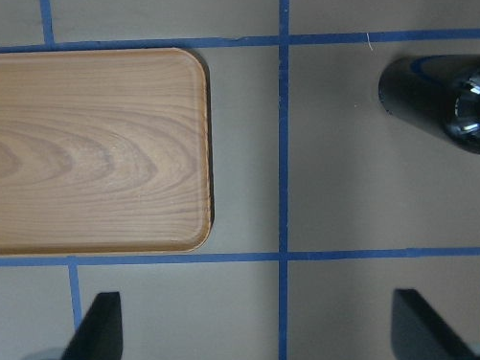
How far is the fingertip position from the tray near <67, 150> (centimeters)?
37.1
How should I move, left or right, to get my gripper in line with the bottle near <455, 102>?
right
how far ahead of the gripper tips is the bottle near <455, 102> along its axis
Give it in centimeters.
16.0
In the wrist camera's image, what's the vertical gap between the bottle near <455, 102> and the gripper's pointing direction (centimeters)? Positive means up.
6.9
